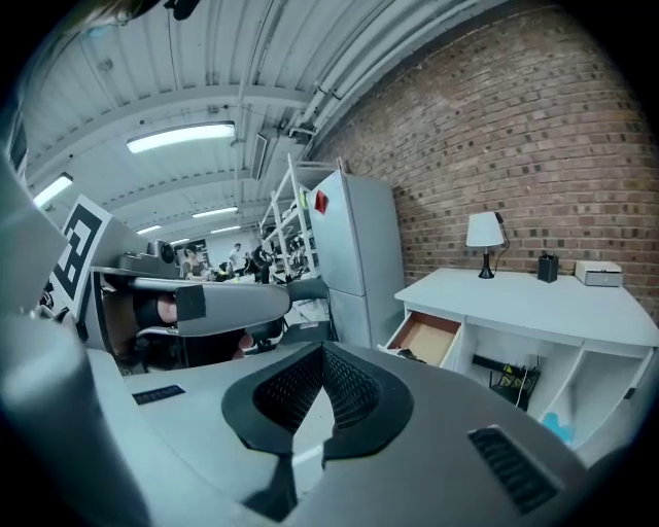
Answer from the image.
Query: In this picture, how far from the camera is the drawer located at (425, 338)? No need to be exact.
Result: 2 feet
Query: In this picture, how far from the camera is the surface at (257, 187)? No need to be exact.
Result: 11 feet
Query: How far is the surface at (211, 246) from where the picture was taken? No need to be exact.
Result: 13 feet
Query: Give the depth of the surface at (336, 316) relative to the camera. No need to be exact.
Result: 4 feet
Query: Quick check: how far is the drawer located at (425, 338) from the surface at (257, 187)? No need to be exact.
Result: 14 feet
